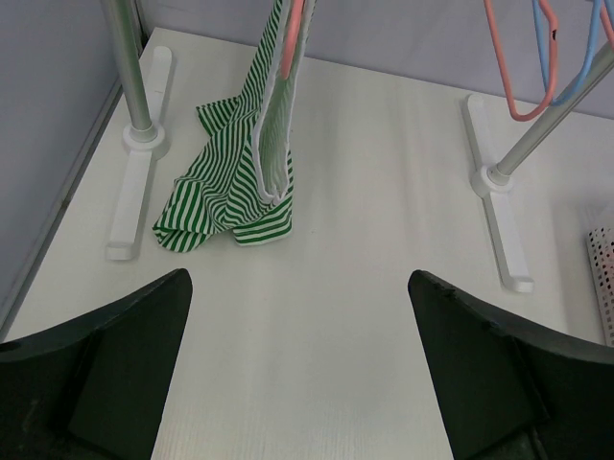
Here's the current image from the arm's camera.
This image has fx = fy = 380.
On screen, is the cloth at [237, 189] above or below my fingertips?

The cloth at [237, 189] appears above the fingertips in the image.

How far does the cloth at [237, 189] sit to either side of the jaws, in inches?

Probably 2.4 inches left.

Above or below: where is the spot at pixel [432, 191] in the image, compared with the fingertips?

In the image, the spot at pixel [432, 191] is above the fingertips.

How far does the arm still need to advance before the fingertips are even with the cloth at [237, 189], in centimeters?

16.3 centimeters in the pointing direction.

